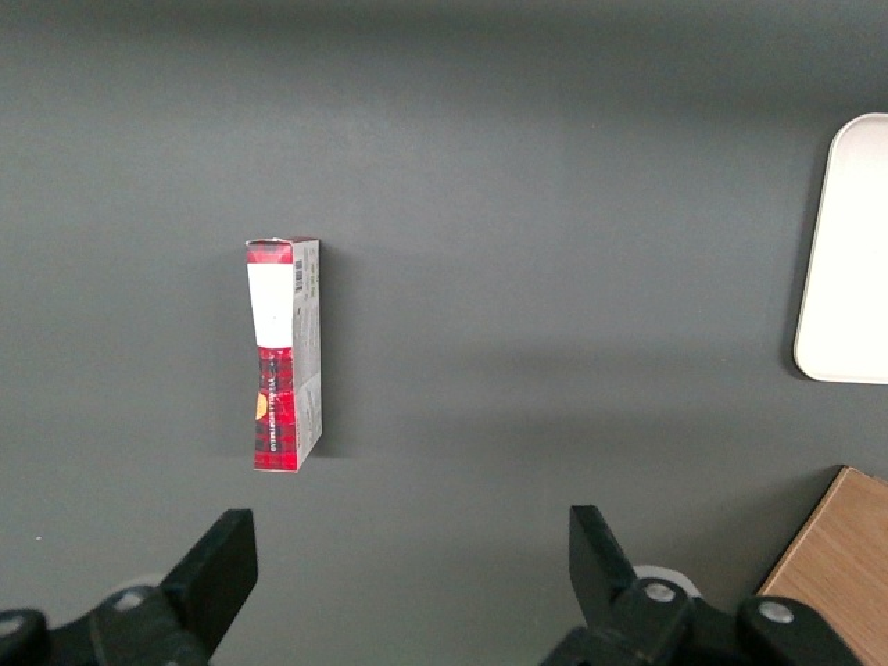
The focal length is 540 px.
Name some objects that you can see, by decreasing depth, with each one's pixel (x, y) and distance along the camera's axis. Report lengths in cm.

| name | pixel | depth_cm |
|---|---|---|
| white tray | [842, 332] | 54.8 |
| brown wooden board | [837, 564] | 54.0 |
| red and white box | [283, 274] | 43.6 |

